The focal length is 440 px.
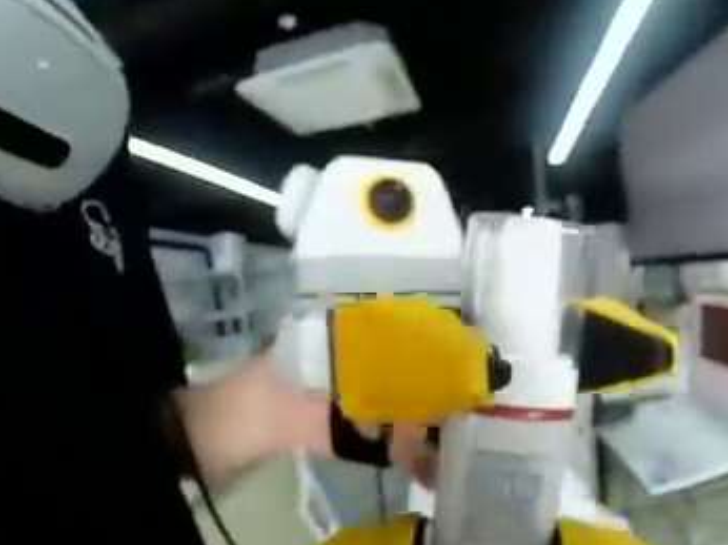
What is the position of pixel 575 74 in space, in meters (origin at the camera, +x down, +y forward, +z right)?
(-1.508, 2.795, 1.448)

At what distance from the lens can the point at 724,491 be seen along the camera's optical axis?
1.424 meters

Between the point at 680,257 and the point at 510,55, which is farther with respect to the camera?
the point at 510,55

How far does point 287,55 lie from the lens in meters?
2.393

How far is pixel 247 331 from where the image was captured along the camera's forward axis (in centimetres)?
556.6

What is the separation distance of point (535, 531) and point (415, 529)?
0.093ft

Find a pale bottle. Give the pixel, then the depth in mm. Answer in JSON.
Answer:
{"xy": [499, 480], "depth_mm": 82}

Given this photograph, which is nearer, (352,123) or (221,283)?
(352,123)

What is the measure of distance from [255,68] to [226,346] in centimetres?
391.4

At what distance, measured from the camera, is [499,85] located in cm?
305.9

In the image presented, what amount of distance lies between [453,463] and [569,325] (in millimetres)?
38

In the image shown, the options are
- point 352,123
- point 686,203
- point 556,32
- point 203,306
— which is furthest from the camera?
point 203,306

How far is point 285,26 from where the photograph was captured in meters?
2.032

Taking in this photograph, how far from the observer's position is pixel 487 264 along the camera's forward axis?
0.083 meters

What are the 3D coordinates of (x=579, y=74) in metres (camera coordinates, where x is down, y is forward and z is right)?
(-1.513, 2.789, 1.480)

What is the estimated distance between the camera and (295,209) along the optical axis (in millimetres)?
212

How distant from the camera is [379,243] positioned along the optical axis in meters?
0.190

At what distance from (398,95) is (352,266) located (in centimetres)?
282.2
